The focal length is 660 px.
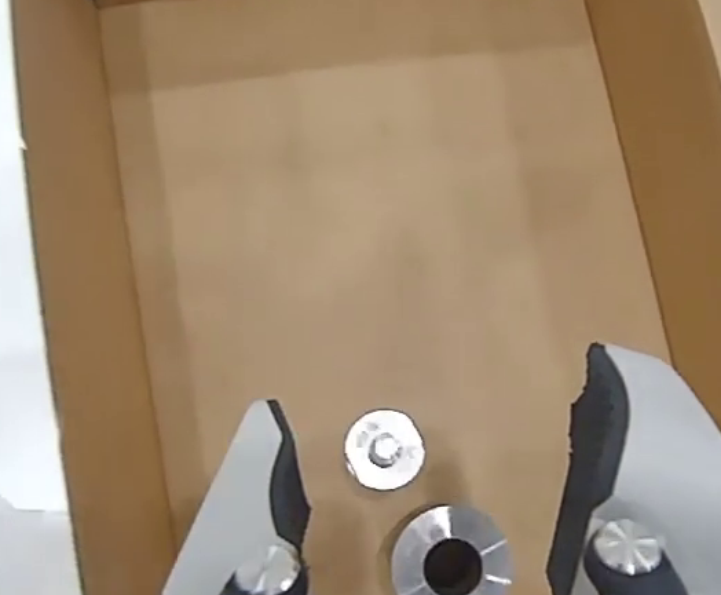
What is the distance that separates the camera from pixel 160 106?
28.8 cm

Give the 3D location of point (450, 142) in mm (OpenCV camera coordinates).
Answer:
(37, -63, 281)

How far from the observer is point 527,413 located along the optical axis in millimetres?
249

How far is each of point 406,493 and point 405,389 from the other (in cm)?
4.0

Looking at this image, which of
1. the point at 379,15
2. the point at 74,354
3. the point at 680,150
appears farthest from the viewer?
the point at 379,15

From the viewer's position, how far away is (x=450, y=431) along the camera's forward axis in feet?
0.815

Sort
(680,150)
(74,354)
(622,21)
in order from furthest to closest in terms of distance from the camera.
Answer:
(622,21), (680,150), (74,354)

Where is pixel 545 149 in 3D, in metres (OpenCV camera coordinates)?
(0.076, -0.062, 0.279)

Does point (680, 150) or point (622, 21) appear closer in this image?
point (680, 150)

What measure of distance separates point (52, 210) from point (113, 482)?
0.084 meters

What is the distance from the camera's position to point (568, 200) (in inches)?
10.73

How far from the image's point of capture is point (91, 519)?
0.190m

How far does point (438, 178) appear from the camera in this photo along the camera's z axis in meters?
0.277

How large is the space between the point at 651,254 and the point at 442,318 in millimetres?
91

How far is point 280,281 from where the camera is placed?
0.878 feet

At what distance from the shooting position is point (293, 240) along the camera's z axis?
27.2 cm

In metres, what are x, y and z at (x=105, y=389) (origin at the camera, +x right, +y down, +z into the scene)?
(-0.080, 0.030, 0.220)

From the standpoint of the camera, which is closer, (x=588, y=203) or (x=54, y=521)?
(x=54, y=521)

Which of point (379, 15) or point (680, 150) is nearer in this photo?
point (680, 150)

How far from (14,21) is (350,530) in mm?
194

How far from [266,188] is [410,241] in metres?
0.060

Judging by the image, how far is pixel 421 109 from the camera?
0.286 m

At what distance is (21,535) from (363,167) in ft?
0.617
